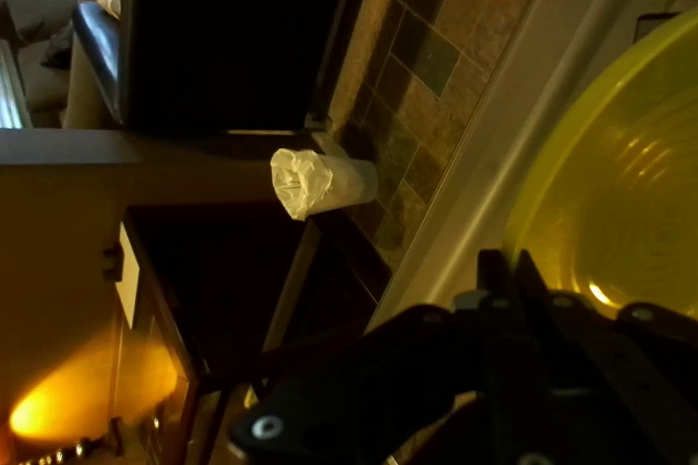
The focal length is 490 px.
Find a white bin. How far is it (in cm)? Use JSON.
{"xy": [321, 182], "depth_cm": 165.3}
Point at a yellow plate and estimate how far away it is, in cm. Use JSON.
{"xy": [654, 166], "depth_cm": 18.8}
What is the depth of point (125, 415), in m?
1.825
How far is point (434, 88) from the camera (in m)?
1.603
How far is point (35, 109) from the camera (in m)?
2.444
